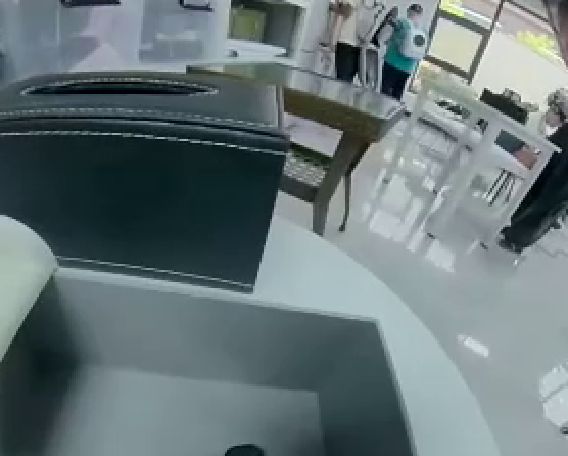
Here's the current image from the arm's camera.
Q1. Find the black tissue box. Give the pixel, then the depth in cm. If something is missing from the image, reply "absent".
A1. (113, 185), 13.8 centimetres

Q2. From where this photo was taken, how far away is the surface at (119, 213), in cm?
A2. 14.5 centimetres.

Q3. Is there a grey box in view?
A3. Yep.

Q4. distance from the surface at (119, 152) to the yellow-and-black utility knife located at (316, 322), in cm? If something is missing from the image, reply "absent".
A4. absent

